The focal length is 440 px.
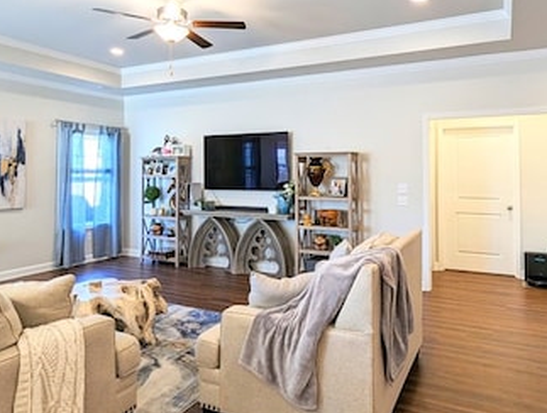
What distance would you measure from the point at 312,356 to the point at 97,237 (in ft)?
18.0

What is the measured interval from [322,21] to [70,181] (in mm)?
4281

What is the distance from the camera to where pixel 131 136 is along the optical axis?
286 inches

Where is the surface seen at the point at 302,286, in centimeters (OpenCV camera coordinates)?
(17, 43, 253)

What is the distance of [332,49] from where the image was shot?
4.83m

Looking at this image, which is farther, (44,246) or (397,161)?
(44,246)

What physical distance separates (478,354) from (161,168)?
16.3 ft

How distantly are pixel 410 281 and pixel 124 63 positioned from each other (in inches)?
190

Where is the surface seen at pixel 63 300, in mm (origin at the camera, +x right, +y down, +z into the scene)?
(-1074, 463, 2342)

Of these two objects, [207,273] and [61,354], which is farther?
[207,273]

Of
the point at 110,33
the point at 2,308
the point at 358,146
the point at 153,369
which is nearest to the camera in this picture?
the point at 2,308

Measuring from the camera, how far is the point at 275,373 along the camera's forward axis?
235 centimetres

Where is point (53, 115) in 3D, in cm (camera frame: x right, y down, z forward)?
(-311, -132, 615)

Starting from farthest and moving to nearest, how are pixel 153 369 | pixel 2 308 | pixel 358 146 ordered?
pixel 358 146, pixel 153 369, pixel 2 308

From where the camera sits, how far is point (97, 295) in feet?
12.1

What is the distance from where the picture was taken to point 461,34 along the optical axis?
4.17 m

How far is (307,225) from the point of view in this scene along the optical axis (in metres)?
5.65

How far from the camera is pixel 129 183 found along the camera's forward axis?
7357 millimetres

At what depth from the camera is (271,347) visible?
7.75 ft

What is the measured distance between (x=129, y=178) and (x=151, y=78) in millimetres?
1951

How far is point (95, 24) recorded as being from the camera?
4.32 m

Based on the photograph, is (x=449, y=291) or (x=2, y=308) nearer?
(x=2, y=308)

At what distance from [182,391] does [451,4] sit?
3.83m
